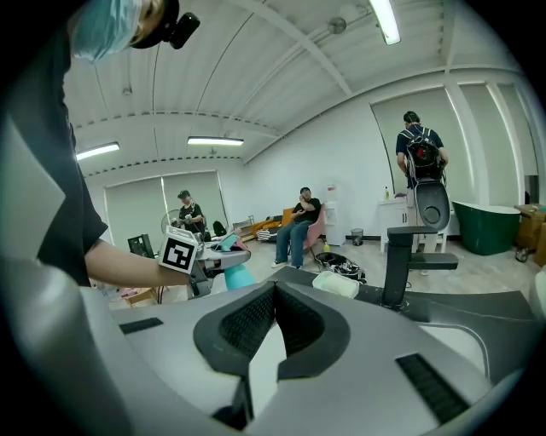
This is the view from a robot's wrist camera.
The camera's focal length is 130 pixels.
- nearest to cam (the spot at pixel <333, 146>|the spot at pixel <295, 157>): The spot at pixel <333, 146>
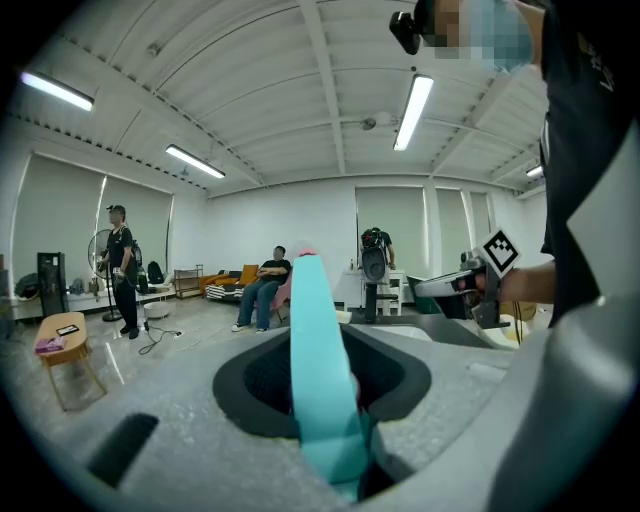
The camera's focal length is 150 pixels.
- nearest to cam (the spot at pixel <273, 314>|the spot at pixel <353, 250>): The spot at pixel <273, 314>
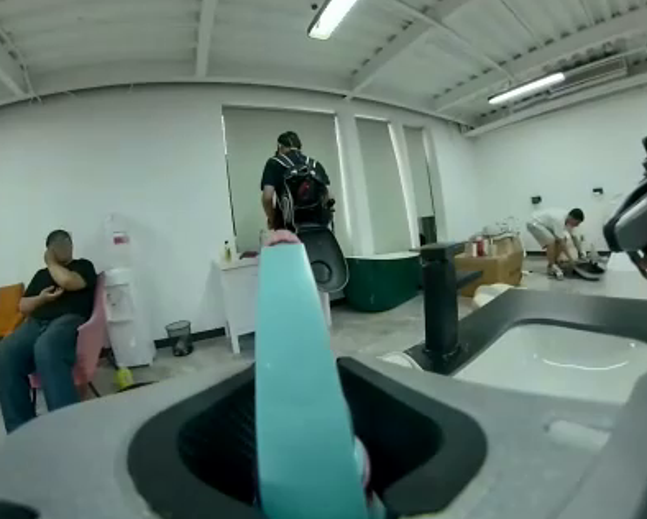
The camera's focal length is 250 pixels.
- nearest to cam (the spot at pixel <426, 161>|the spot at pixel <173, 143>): The spot at pixel <173, 143>
